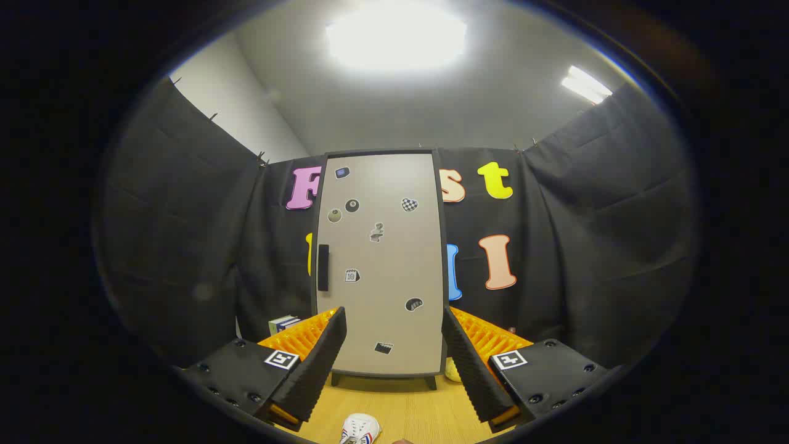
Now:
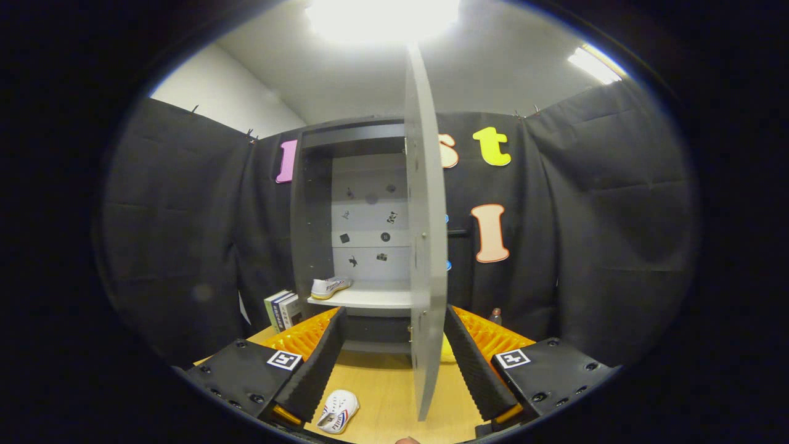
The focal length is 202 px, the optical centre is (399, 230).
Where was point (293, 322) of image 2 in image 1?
hidden
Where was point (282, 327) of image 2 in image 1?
hidden
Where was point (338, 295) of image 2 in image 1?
hidden
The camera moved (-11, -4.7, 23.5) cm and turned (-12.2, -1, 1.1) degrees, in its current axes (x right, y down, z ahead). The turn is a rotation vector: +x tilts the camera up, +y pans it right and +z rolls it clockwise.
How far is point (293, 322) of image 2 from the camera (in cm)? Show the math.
Same point in image 1: hidden, so can't triangulate
Estimated depth: about 62.7 cm
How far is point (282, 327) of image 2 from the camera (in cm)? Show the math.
Same point in image 1: hidden, so can't triangulate
Estimated depth: about 60.5 cm
